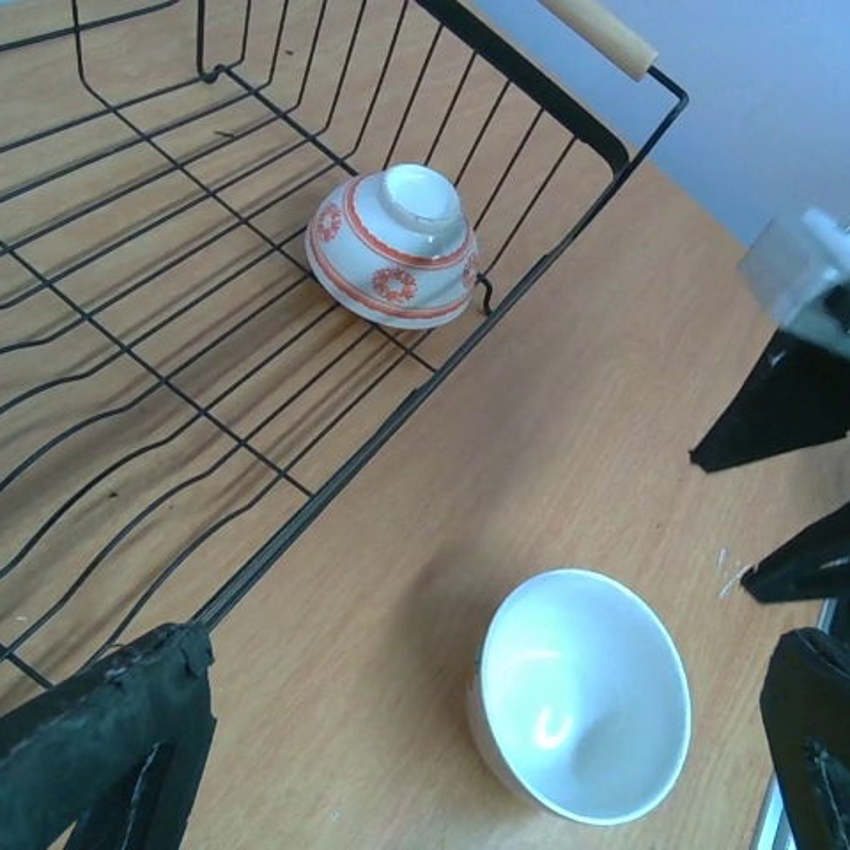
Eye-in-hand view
Along the tool axis, the rack seen at (153, 399) sits beyond the tool tip by twenty-six centimetres.
The distance from the camera to the red-and-white bowl seen at (388, 239) is forty centimetres.
Lining my fingers up with the handle seen at (627, 45) takes a sideways move of seven centimetres right.
Relative to the end effector, the red-and-white bowl seen at (388, 239) falls on the left.
The TCP must translate sideways to align with the rack seen at (153, 399), by eighteen centimetres left.
Moving straight along its axis, the tool tip reaches the level of the handle seen at (627, 45) after thirty-five centimetres.
